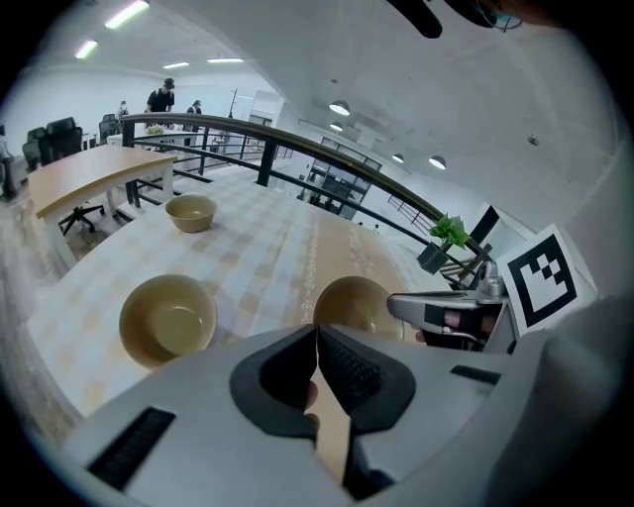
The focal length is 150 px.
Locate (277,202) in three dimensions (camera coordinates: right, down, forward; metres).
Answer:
(-0.148, -0.190, 0.553)

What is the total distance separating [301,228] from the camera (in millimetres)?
472

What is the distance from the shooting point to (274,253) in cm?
33.7

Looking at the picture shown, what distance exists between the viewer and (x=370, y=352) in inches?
2.55

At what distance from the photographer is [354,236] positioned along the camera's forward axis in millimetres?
585

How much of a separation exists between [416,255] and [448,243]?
0.776 feet

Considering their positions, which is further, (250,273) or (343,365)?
(250,273)

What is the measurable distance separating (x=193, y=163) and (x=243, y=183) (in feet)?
8.10

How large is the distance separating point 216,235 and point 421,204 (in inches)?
41.89

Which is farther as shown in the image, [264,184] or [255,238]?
[264,184]

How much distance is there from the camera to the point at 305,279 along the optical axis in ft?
1.03

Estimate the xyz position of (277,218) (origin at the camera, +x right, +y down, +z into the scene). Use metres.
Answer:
(-0.121, -0.106, 0.461)

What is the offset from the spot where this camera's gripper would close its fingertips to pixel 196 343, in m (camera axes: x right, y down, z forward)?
(-0.156, 0.061, 0.030)

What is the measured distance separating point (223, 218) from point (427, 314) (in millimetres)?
452

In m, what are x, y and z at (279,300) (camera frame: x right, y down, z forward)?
(-0.063, 0.086, 0.250)

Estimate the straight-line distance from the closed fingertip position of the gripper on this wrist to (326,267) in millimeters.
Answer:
261

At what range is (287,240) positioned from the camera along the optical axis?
394 millimetres

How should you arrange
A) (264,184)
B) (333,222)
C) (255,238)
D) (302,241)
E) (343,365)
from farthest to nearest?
(264,184)
(333,222)
(302,241)
(255,238)
(343,365)

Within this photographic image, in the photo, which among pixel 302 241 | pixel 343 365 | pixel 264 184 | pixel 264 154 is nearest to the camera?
pixel 343 365

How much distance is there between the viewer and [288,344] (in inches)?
2.96

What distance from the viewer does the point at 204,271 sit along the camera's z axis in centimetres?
22.7

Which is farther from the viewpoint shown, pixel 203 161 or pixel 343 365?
pixel 203 161

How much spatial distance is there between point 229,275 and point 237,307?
65 millimetres

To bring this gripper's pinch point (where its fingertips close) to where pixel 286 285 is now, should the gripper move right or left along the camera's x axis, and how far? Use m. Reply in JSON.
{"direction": "left", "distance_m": 0.065}

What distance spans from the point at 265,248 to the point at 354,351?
0.31 m

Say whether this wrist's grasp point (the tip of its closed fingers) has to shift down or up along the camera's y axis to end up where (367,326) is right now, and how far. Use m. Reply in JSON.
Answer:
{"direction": "down", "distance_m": 0.051}

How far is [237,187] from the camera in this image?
0.53 metres
